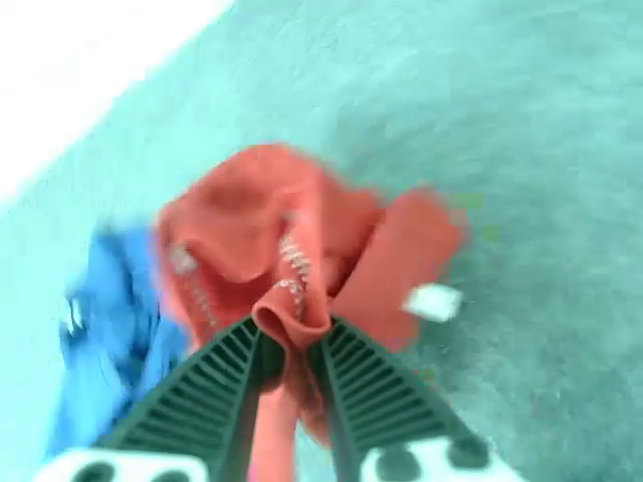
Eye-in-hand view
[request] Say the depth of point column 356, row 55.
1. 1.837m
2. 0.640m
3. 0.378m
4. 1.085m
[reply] 3. 0.378m
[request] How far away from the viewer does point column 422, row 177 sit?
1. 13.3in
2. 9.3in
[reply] 1. 13.3in
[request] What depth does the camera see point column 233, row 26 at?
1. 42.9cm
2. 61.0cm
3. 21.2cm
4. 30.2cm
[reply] 1. 42.9cm
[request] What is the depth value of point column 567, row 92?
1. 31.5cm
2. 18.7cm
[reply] 1. 31.5cm
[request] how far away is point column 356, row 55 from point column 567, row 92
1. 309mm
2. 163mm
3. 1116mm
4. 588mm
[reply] 2. 163mm
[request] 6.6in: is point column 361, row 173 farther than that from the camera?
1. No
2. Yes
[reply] 2. Yes
